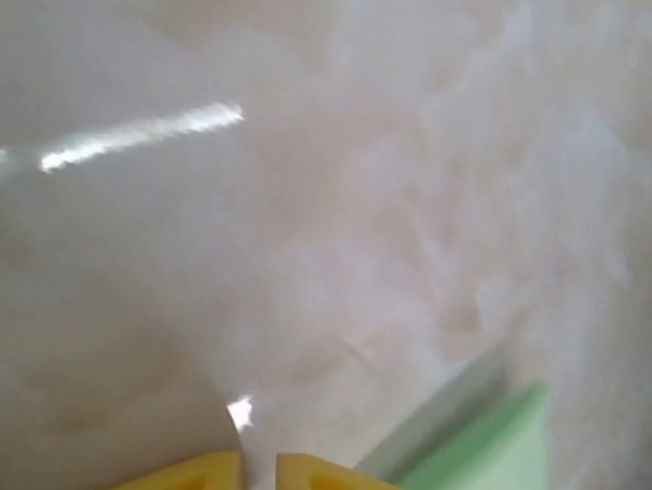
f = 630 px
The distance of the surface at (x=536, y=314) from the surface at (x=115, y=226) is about 4.1 in.
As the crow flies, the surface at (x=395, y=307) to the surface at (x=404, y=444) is 1.1 in.
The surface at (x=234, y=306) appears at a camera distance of 3.4 in.
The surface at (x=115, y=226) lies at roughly 2.9 in from the camera.
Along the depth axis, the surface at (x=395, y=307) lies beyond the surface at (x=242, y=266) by 1.0 in.
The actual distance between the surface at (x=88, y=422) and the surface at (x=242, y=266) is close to 1.1 in.
